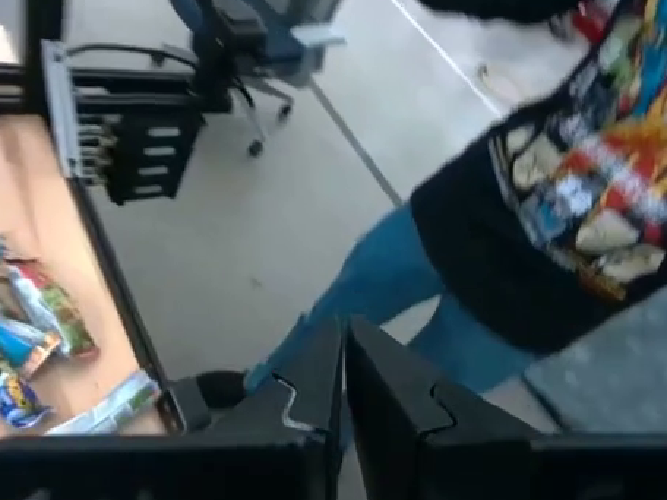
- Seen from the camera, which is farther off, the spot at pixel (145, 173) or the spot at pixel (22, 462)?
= spot at pixel (145, 173)
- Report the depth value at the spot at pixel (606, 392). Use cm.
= 160
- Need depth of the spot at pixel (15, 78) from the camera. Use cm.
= 55
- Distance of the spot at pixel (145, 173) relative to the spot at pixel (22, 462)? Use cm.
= 80
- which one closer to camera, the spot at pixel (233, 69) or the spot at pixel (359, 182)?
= spot at pixel (233, 69)
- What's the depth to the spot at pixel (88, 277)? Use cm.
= 49
